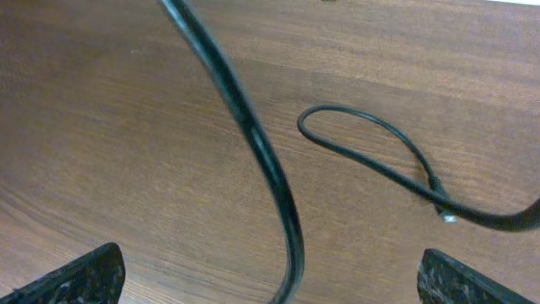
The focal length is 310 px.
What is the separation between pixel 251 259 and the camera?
30.2cm

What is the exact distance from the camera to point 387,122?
0.333 metres

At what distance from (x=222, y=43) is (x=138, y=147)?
6.85 inches

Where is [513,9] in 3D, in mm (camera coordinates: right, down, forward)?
(290, -170, 362)

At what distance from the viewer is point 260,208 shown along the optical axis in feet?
1.051

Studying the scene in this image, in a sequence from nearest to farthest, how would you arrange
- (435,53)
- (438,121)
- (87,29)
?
(438,121) → (435,53) → (87,29)

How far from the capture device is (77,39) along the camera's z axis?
469mm

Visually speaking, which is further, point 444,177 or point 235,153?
point 235,153

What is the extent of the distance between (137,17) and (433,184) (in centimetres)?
45.8

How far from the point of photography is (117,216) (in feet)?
1.125

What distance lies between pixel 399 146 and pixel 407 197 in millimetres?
54

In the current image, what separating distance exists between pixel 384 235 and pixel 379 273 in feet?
0.113

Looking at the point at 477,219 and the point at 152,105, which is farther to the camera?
the point at 152,105

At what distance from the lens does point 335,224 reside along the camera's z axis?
11.86 inches

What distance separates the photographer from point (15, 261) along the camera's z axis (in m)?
0.343

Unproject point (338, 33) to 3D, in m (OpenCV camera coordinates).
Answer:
(0.087, -0.150, 0.392)

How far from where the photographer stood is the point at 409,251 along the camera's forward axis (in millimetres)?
281

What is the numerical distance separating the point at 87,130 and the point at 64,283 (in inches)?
15.01

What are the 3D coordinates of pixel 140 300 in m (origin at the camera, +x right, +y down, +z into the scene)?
(-0.126, 0.144, 0.304)

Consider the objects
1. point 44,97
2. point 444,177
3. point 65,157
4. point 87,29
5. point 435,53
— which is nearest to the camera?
point 444,177

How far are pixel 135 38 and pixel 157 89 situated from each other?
0.108 meters

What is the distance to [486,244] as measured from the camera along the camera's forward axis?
0.272m
